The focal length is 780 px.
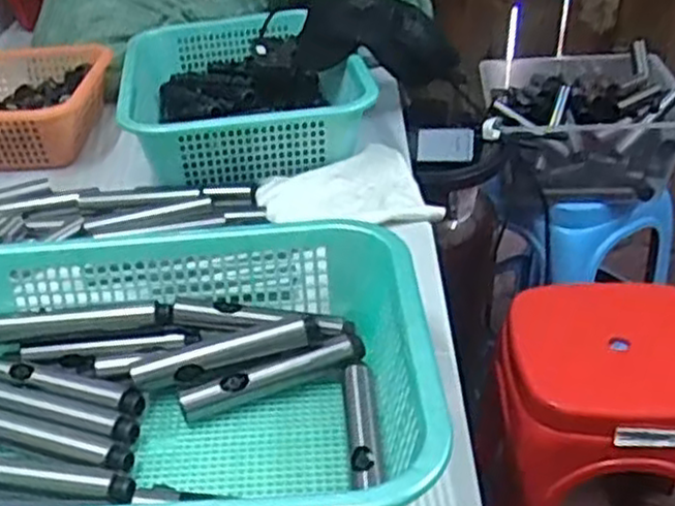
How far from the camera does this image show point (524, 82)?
1.421m

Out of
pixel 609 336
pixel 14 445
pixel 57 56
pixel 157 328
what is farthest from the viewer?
pixel 57 56

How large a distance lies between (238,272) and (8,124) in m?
0.480

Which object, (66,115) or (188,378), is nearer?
(188,378)

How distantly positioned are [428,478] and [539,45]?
7.273ft

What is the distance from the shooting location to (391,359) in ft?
1.810

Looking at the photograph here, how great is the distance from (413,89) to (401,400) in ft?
2.277

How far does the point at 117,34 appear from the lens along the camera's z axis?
3.994 feet

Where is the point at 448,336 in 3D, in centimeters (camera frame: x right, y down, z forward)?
(9.1, 7.0, 65.1)

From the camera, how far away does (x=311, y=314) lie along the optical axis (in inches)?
25.61

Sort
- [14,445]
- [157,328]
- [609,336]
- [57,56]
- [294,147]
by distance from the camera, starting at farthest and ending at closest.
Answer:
[57,56]
[609,336]
[294,147]
[157,328]
[14,445]

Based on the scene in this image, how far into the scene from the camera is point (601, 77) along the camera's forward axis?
1.311m

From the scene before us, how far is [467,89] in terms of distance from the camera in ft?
3.823

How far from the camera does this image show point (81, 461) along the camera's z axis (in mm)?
526

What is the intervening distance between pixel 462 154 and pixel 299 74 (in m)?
0.252

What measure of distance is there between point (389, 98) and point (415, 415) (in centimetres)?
69.9

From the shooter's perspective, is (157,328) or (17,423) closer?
(17,423)

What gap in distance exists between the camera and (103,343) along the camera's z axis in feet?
2.082

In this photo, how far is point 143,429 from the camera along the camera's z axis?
0.575 meters

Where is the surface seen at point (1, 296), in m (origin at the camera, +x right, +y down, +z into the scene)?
(-0.281, 0.036, 0.632)

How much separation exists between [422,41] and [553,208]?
365 mm

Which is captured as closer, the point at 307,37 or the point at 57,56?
the point at 307,37

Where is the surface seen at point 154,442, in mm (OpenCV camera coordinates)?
(-138, 142, 567)
